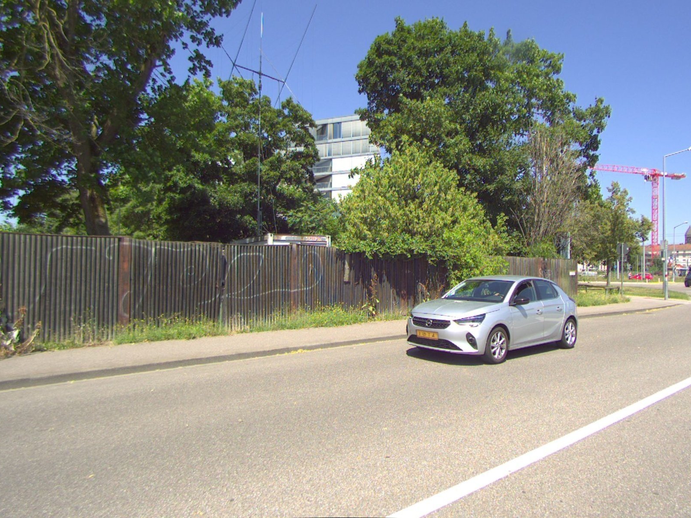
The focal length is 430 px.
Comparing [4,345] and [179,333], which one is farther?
[179,333]

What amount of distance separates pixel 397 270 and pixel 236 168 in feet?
59.2

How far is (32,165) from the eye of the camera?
14332 millimetres

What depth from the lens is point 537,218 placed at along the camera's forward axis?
20936 mm

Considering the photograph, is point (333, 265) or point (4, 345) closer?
point (4, 345)

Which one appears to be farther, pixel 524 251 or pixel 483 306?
pixel 524 251

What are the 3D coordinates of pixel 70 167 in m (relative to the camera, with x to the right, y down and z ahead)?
(-10.62, -3.38, 16.45)

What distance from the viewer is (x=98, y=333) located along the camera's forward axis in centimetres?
833

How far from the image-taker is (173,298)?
364 inches

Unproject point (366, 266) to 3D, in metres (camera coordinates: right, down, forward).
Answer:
(0.62, 0.20, 12.58)

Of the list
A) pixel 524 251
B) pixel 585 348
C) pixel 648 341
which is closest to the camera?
pixel 585 348

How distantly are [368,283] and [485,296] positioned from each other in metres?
4.85

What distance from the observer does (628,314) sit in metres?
14.8

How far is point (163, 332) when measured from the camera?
8.86m

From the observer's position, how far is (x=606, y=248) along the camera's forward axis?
120ft

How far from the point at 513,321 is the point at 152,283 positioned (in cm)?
727

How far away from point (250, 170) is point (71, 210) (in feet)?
39.1

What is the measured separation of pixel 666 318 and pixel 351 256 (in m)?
10.2

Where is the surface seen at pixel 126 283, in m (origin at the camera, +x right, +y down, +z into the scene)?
(-4.50, 0.48, 8.76)

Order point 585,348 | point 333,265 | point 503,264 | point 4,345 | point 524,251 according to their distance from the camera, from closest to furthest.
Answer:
point 4,345, point 585,348, point 333,265, point 503,264, point 524,251

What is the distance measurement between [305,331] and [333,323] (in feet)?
4.43

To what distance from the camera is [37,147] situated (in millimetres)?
14460

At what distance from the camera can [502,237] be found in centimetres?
1799
